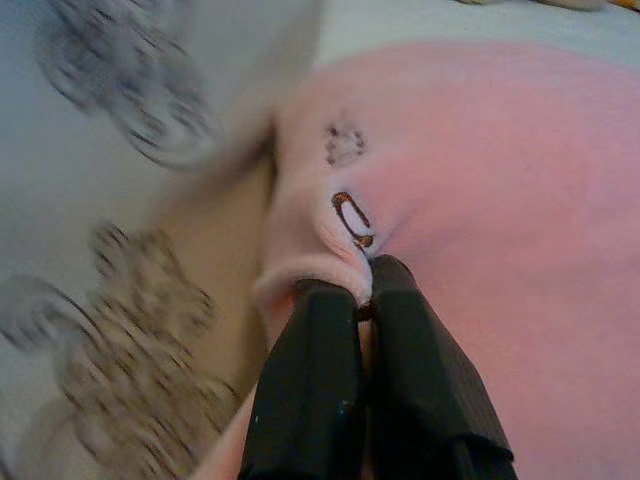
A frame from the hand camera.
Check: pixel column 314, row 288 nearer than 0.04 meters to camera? no
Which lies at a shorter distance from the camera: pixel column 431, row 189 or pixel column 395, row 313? pixel column 395, row 313
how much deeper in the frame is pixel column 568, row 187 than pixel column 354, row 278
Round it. 0.04 meters
